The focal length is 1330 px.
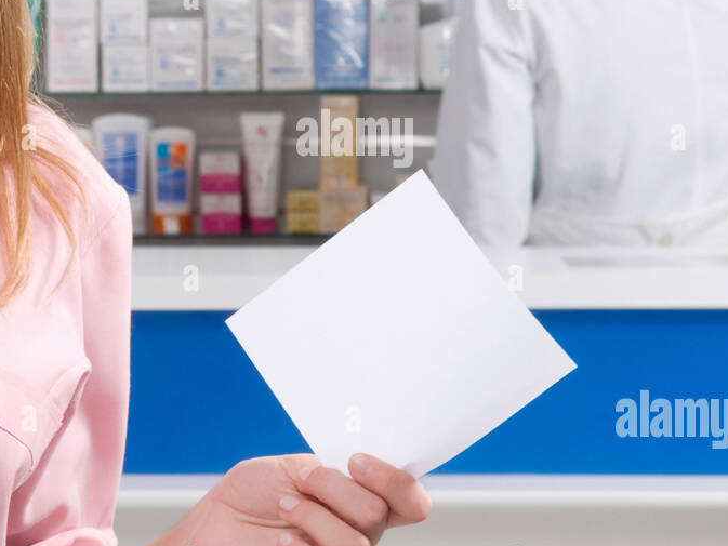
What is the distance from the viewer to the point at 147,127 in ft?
11.4

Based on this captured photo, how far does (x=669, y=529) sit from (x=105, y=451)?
4.00 ft

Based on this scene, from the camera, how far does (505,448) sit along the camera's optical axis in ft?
6.90

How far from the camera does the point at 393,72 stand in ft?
11.0

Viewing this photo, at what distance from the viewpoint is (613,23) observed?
226 cm

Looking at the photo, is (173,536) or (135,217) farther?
(135,217)

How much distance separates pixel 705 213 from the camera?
233cm

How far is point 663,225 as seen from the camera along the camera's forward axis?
7.70ft

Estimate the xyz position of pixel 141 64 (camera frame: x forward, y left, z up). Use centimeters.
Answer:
(340, 58, 54)

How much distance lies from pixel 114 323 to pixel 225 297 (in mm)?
944

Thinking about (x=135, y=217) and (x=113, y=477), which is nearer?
(x=113, y=477)

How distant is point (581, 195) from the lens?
2376 millimetres

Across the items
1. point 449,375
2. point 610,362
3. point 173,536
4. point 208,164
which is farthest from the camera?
point 208,164

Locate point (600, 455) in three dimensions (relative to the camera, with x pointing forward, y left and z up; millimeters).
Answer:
(2089, -369, -284)

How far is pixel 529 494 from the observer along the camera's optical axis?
2079 mm

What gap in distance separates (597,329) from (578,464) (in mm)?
218

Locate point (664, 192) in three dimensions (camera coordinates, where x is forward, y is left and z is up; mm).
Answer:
(2328, -528, 141)

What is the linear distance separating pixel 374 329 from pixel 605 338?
1.32 m

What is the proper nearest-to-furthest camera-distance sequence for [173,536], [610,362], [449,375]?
[449,375]
[173,536]
[610,362]

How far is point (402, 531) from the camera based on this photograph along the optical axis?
2164 millimetres

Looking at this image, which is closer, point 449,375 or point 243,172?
point 449,375

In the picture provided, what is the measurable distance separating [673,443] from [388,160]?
5.47ft

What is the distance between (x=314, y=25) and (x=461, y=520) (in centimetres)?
163
